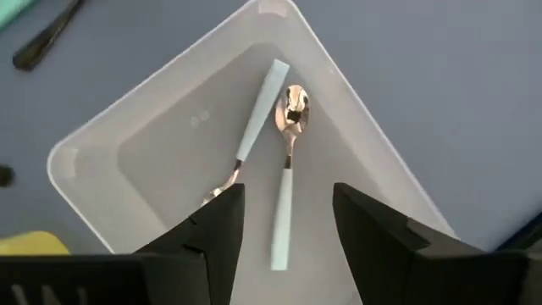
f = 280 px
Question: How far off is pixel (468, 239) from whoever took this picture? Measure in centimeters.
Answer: 26.0

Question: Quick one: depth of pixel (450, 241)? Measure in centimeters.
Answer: 6.4

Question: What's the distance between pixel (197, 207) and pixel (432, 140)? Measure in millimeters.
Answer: 220

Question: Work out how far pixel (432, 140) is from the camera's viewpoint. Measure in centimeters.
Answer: 25.1

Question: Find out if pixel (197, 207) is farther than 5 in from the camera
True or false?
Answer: true

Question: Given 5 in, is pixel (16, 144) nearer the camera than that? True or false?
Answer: false

